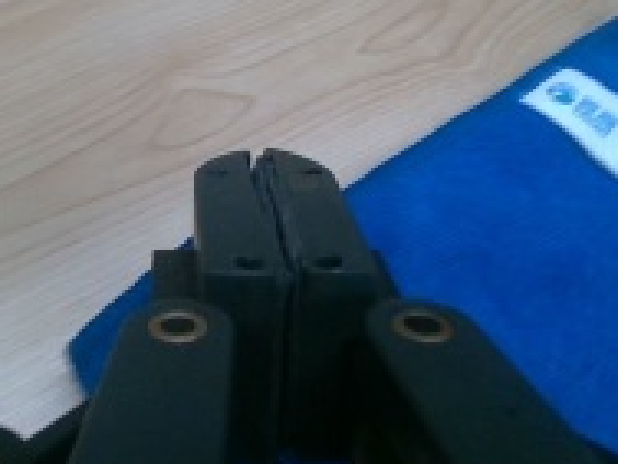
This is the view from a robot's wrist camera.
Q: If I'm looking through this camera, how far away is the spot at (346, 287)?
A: 0.08m
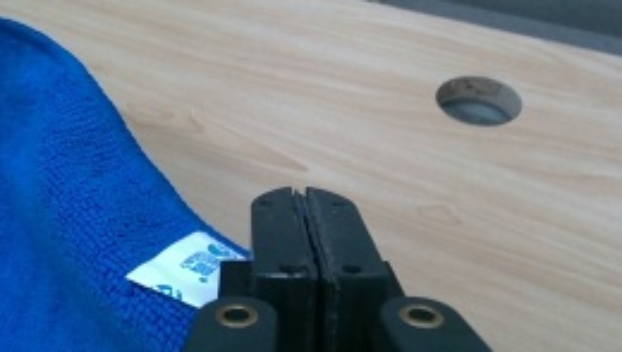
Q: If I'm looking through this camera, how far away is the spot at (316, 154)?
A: 0.30m
